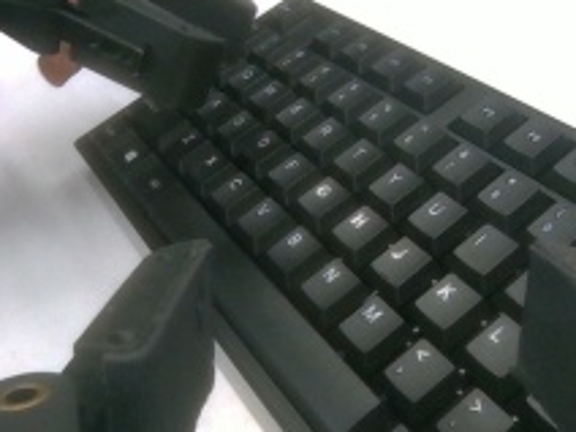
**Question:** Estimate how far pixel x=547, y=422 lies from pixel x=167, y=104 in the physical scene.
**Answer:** 13.3cm

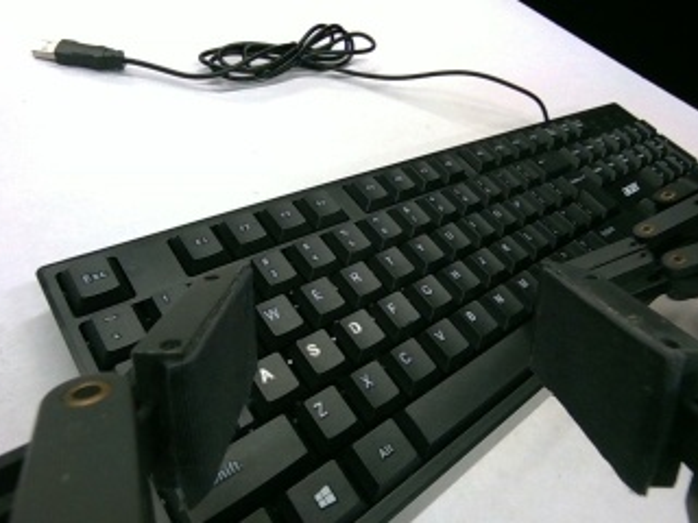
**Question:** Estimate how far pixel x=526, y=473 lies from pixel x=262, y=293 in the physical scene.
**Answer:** 11.9cm

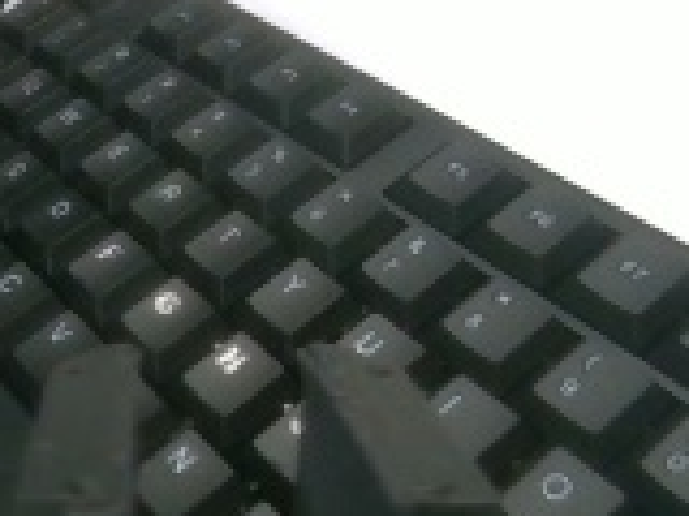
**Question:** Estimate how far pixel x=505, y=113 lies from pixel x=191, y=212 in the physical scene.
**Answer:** 8.4cm

